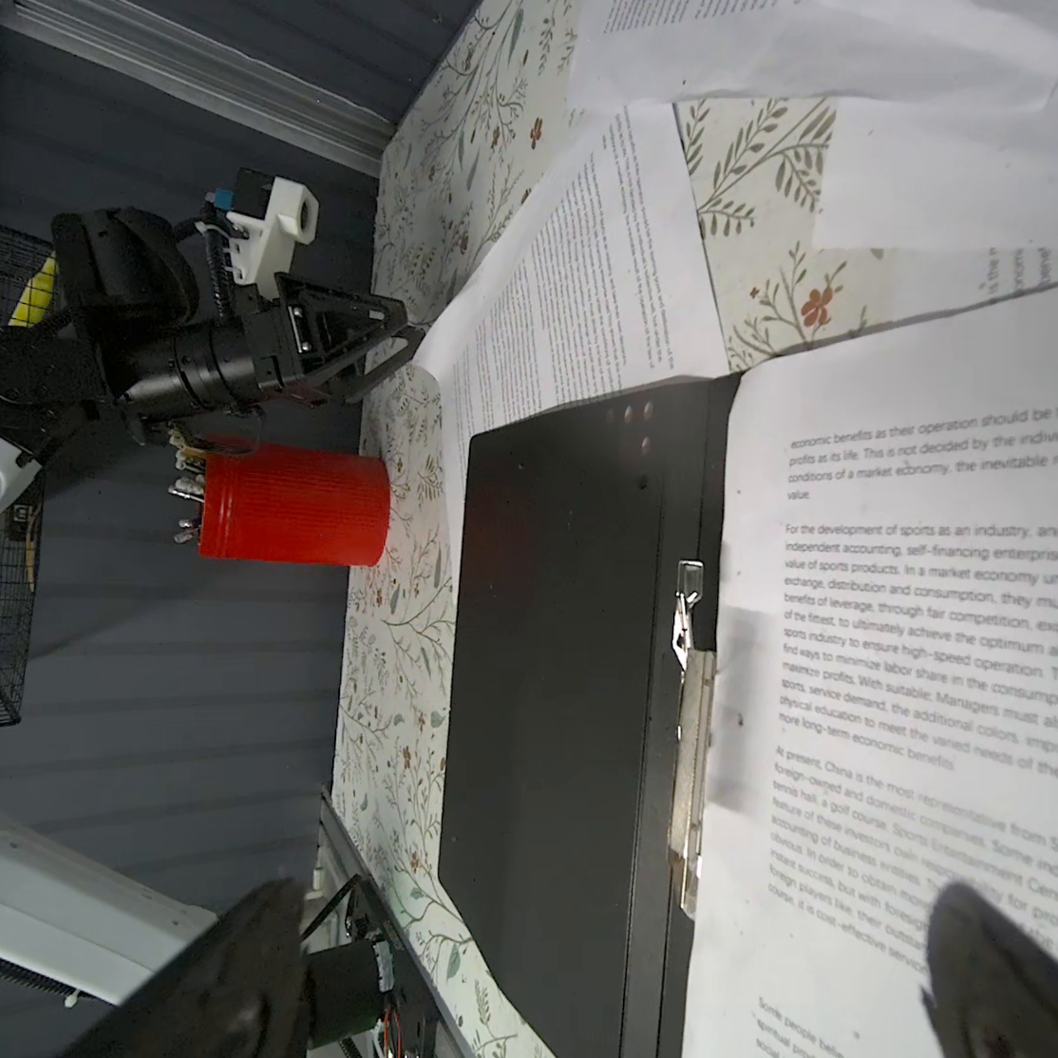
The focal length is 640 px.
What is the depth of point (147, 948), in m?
0.424
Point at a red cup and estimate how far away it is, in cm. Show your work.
Position in the image: (295, 519)
Endpoints: (292, 563), (300, 448)
Span in pixels = sqrt((300 - 292)**2 + (563 - 448)**2) = 115 px
Real span ~ 10.1 cm
Distance from the camera = focal length * real span / span in pixels = 640 * 10.1 / 115 = 56.2 cm
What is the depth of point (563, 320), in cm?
37.0
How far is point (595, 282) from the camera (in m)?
0.346
